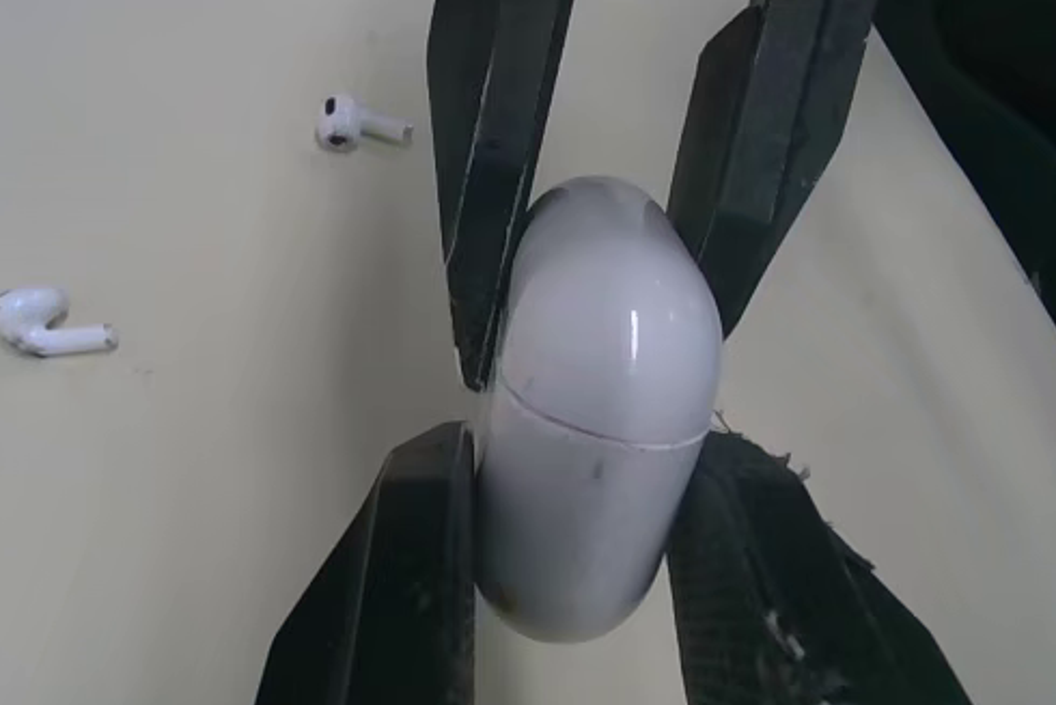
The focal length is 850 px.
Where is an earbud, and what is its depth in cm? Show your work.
Position in the image: (343, 117)
Endpoints: (317, 121), (404, 121)
Apparent size = 404 - 317 = 87 px
True size ≈ 2.6 cm
Distance = focal length * true size / apparent size = 850 * 2.6 / 87 = 25.4 cm
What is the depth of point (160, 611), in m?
0.16
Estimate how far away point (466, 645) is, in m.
0.07
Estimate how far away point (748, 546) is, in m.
0.07
